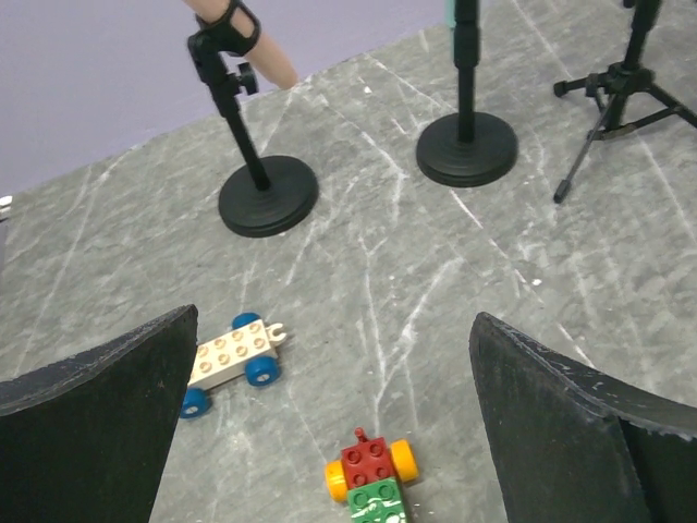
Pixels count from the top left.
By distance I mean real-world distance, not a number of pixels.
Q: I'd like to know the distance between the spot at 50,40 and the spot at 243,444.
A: Measured point to point, the spot at 50,40 and the spot at 243,444 are 0.513 m apart.
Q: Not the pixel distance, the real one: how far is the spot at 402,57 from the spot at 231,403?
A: The 3D distance between the spot at 402,57 and the spot at 231,403 comes to 0.515 m.
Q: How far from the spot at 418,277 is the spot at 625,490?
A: The actual distance between the spot at 625,490 and the spot at 418,277 is close to 0.372 m.
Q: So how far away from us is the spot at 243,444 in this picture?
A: The depth of the spot at 243,444 is 0.374 m.
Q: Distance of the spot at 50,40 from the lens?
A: The estimated depth of the spot at 50,40 from the camera is 0.548 m.
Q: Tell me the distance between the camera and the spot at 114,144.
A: The z-distance from the camera to the spot at 114,144 is 0.656 m.
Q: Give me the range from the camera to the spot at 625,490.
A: Relative to the camera, the spot at 625,490 sits at a depth of 0.065 m.
